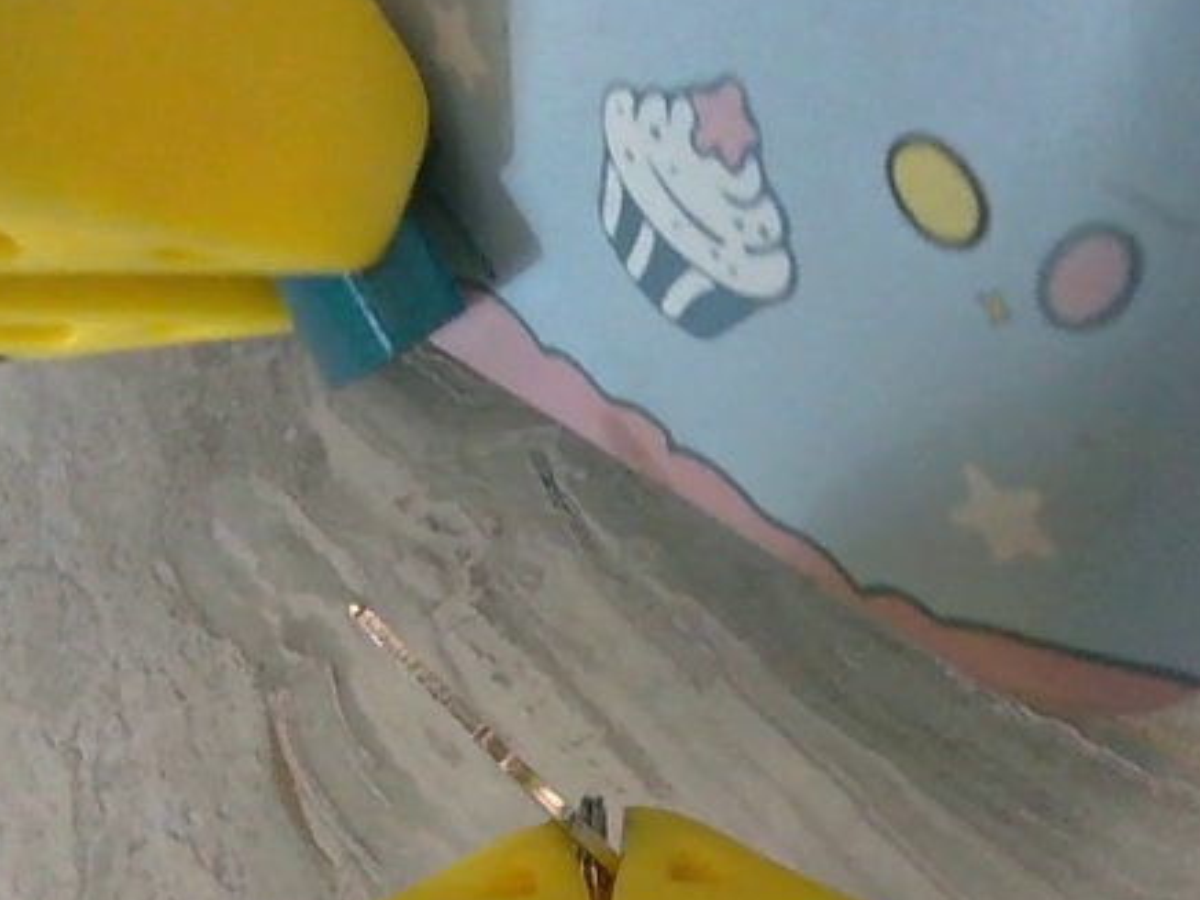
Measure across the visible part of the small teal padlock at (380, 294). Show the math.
Physical span ≈ 1.4 cm
Edge pixels: (303, 340), (446, 256)
Span in pixels = √((446 − 303)² + (340 − 256)²) = 166 px
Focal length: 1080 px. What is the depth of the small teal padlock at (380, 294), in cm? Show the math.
Distance = focal length × physical span ÷ span in pixels = 1080 × 1.4 ÷ 166 = 9.1 cm
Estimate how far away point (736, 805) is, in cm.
13.3
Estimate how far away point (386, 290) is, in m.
0.084
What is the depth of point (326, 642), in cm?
16.1
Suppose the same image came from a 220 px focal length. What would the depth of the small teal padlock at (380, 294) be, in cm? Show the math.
Distance = focal length × physical span ÷ span in pixels = 220 × 1.4 ÷ 166 = 1.9 cm
